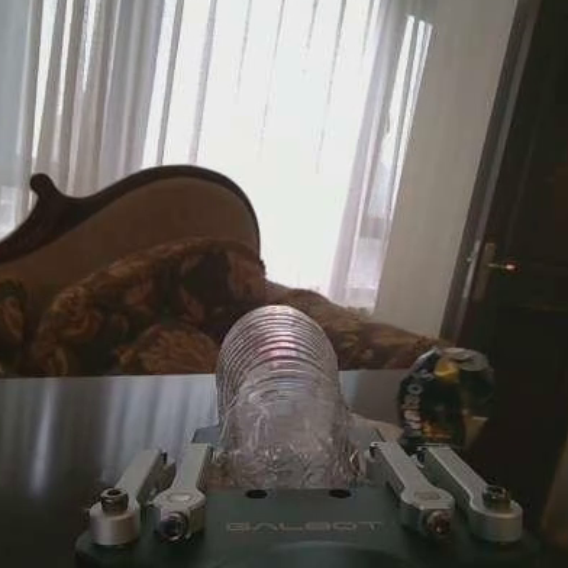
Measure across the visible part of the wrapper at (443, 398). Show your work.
Physical size: about 8.9 cm
Endpoints: (397, 400), (490, 397)
Size in pixels = sqrt((490 - 397)^2 + (400 - 397)^2) = 93 px
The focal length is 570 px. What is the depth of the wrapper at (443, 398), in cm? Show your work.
Distance from the camera = focal length * physical size / size in pixels = 570 * 8.9 / 93 = 54.5 cm
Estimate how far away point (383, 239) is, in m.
3.27
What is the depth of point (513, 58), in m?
2.13
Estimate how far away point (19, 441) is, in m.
0.43
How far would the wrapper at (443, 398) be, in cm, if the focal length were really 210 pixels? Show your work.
Distance from the camera = focal length * physical size / size in pixels = 210 * 8.9 / 93 = 20.1 cm
